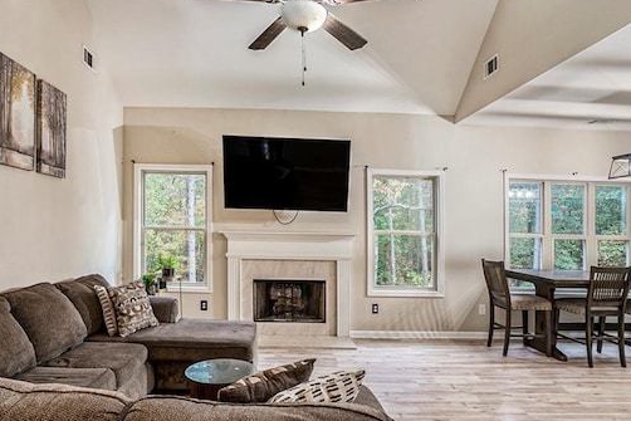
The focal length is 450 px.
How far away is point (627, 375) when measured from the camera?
440 centimetres

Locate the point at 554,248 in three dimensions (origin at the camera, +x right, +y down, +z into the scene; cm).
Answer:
(308, 49, 593)

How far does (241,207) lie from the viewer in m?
5.38

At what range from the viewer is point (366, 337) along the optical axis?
5.58 meters

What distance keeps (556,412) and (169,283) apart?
4.25 meters

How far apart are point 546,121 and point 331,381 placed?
5018mm

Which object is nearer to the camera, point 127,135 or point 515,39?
point 515,39

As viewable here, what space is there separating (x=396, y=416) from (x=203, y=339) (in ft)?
5.13

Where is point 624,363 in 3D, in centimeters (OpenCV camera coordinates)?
(308, 154, 461)

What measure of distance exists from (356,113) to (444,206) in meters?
1.62

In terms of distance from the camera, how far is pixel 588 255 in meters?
5.96

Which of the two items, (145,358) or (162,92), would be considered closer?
(145,358)

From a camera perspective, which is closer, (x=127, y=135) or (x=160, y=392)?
(x=160, y=392)

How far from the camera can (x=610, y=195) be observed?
19.9 feet

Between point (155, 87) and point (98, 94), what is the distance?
2.50 feet

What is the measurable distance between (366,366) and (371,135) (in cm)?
280

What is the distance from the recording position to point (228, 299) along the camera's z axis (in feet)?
17.9

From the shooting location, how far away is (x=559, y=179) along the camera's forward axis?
5879 millimetres

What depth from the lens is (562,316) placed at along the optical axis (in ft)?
19.0

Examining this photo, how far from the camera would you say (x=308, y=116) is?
5668mm

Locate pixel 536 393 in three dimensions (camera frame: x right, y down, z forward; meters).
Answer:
(1.85, 1.55, 3.85)

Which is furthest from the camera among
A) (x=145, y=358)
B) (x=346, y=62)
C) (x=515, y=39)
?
(x=346, y=62)

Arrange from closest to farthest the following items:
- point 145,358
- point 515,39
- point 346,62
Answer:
point 145,358
point 515,39
point 346,62
